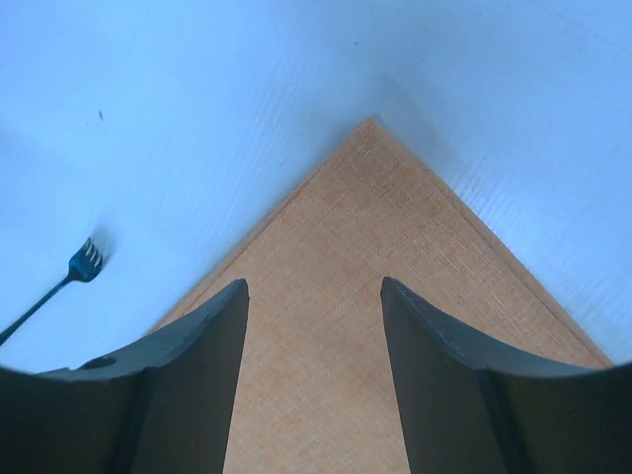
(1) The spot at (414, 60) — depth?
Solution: approx. 8.4 in
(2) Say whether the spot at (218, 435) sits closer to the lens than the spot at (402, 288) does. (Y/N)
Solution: Y
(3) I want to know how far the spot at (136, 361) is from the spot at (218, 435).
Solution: approx. 1.8 in
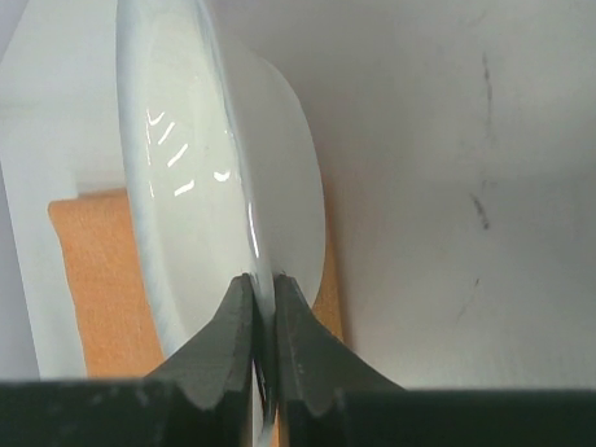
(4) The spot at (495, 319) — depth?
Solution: approx. 6.6 in
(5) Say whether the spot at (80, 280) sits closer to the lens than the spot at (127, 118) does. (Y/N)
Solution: N
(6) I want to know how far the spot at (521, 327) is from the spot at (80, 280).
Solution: approx. 15.9 in
